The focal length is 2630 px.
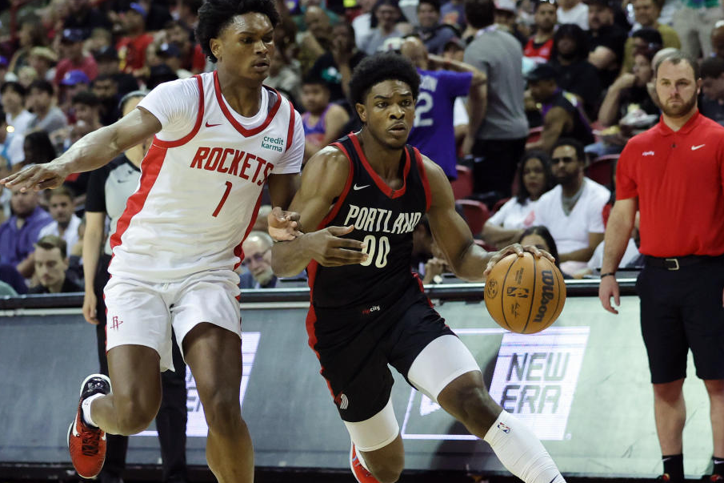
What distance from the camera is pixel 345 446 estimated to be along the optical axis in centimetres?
1740

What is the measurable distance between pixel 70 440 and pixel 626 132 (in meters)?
12.1

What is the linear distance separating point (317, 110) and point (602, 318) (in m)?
10.3

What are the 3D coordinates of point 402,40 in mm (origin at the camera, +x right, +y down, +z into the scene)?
(338, -1697, 22245)

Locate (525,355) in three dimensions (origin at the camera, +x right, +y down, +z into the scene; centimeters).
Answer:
(104, 72, 1675)

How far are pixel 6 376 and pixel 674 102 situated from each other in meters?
6.86

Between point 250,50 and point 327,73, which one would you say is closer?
point 250,50

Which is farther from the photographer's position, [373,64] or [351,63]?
[351,63]

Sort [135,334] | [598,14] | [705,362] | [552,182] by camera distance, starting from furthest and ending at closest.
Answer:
1. [598,14]
2. [552,182]
3. [705,362]
4. [135,334]

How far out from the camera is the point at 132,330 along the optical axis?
1095cm

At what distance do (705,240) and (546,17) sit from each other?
13.2m

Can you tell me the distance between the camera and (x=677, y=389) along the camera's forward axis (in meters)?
15.2

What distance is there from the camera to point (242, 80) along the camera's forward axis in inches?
435

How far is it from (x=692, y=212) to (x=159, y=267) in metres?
5.02

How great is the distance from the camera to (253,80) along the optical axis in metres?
11.0

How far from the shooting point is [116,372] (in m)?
10.9

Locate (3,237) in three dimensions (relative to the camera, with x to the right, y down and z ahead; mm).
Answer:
(-3698, -41, 27113)

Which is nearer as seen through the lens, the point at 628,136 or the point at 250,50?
the point at 250,50

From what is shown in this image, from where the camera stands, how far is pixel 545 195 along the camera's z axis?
21.4 m

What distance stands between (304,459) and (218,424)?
723 cm

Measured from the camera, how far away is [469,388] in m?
10.8

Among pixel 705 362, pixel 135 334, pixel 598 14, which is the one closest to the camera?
pixel 135 334

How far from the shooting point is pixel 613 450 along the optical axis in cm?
1595
